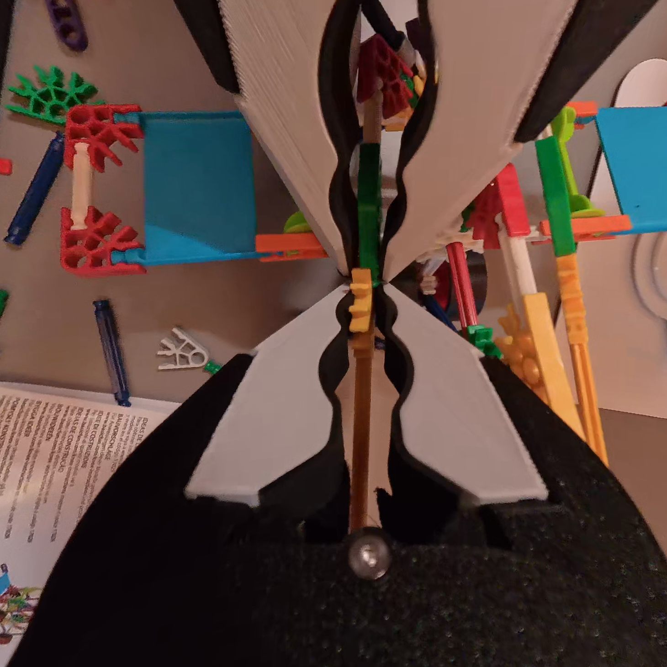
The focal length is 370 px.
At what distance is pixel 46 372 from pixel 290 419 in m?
0.177

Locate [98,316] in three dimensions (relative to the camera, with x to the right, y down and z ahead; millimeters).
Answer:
(-111, -9, 191)

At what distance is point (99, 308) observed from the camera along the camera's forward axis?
0.623ft

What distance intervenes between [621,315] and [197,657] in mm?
288

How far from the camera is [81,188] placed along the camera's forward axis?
13.2 centimetres

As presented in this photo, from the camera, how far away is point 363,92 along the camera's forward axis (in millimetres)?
128

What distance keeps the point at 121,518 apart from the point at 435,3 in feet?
0.323

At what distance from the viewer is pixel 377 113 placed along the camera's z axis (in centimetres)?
12.6

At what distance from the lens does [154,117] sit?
0.138 meters

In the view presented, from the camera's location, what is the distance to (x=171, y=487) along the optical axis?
6.8 centimetres

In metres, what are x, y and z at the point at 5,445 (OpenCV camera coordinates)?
(-0.146, 0.050, 0.187)

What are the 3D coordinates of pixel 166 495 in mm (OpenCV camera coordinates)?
(-28, 27, 67)

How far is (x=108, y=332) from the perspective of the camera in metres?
0.193

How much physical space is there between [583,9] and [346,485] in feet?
0.739

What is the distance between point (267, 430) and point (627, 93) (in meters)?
0.289

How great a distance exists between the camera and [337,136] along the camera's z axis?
0.082 meters

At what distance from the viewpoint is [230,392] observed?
0.285 feet
